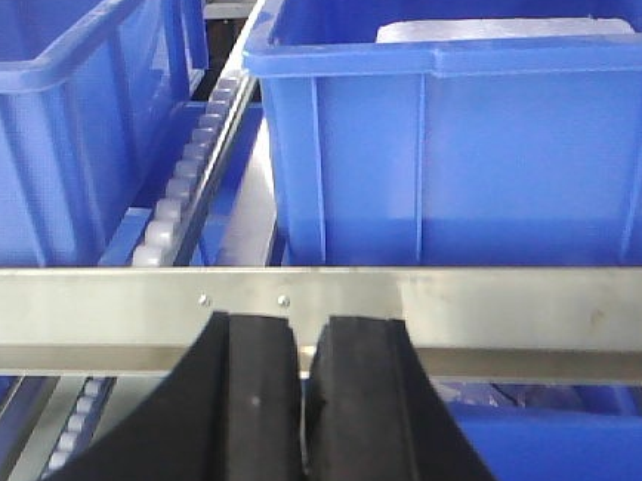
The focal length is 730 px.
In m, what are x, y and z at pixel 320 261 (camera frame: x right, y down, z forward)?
(0.000, 0.015, 0.530)

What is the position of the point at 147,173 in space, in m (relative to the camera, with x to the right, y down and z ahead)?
(-0.159, -0.061, 0.657)

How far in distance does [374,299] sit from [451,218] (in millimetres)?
77

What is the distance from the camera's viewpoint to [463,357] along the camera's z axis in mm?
512

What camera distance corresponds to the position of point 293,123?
0.464 metres

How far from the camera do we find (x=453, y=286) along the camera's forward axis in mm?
489

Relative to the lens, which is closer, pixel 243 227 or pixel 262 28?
pixel 262 28

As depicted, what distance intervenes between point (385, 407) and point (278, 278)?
0.400 metres

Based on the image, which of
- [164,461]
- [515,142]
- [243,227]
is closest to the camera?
[164,461]

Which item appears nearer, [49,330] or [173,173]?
[49,330]

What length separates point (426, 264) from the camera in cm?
52.8

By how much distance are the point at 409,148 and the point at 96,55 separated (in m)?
0.248

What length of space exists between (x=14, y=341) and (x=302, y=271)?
0.235 meters

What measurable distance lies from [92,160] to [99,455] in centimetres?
49.3

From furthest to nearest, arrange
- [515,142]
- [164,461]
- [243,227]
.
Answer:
[243,227]
[515,142]
[164,461]

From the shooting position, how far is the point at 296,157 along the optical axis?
1.573 ft

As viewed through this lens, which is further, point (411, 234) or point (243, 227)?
point (243, 227)

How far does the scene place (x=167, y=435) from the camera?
3.22 inches

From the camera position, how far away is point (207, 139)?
2.454 ft

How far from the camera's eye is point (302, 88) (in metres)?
0.448

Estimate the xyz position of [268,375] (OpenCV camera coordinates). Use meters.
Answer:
(-0.007, 0.019, 0.101)

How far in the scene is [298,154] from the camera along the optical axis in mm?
478

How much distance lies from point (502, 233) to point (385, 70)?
152 millimetres
